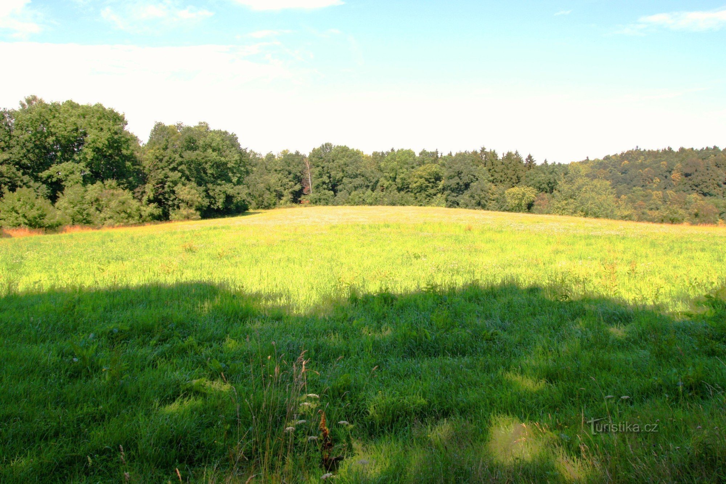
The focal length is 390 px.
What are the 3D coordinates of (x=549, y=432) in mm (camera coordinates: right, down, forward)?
(1476, 1512, 3064)

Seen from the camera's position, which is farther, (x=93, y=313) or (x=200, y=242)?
(x=200, y=242)

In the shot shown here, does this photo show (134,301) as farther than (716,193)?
No

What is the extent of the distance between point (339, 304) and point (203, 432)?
13.8 ft

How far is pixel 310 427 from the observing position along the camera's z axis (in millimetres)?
3297

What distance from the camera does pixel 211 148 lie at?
51000mm

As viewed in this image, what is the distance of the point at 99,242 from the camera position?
2103 cm

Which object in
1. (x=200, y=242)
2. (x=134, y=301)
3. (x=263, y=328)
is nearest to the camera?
(x=263, y=328)

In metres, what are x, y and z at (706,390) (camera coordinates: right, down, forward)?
(3.29, 1.43, 3.71)

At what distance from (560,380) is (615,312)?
3125 mm

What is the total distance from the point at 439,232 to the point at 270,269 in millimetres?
14890

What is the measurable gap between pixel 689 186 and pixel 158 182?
3686 inches

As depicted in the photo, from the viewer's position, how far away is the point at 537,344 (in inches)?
198

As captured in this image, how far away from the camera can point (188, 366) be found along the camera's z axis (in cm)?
460

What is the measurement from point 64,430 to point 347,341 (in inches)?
124

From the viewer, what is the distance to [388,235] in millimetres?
22250

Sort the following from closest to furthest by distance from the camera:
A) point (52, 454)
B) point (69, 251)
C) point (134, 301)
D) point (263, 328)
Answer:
point (52, 454), point (263, 328), point (134, 301), point (69, 251)

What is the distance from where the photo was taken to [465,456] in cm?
284

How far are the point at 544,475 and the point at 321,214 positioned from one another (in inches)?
1830

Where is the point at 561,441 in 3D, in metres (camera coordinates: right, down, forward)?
(1.53, 1.53, 2.97)

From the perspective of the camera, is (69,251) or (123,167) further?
(123,167)

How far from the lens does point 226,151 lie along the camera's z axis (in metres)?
55.0

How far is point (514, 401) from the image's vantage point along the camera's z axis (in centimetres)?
369
